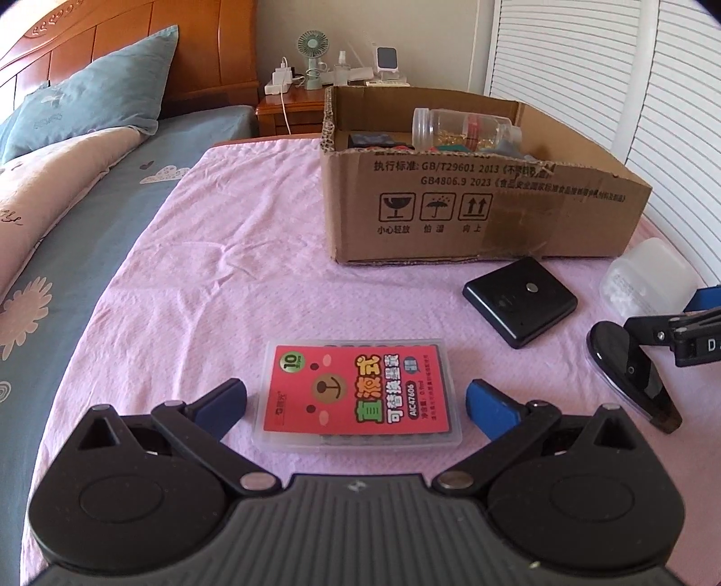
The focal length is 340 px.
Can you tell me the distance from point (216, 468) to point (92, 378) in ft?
0.506

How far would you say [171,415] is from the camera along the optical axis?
0.083 m

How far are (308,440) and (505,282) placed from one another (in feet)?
0.479

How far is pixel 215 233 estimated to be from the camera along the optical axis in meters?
0.244

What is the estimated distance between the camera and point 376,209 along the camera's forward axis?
0.184 metres

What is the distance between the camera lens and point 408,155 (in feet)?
0.524

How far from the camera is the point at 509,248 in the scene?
0.212 m

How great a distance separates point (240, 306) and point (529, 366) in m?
0.168

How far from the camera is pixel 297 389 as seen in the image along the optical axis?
14.5 centimetres

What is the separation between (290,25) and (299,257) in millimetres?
1150

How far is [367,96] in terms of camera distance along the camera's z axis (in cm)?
34.1

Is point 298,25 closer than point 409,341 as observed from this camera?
No

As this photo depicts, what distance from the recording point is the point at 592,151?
238 mm

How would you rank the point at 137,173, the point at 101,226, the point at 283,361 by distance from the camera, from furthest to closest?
the point at 137,173 > the point at 101,226 > the point at 283,361

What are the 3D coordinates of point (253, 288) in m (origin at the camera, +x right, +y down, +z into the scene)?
(-0.062, -0.008, 0.197)

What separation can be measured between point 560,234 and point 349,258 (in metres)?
0.151

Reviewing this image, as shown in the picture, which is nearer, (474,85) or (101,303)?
(101,303)

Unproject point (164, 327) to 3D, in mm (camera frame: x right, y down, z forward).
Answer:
(-116, 15, 179)

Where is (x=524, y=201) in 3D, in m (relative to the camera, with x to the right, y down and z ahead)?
(0.104, -0.063, 0.184)

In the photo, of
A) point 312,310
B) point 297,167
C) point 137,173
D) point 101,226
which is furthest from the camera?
point 137,173

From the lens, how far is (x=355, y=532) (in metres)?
0.046

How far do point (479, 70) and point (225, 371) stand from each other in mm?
1386

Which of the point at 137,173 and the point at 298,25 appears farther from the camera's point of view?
the point at 298,25
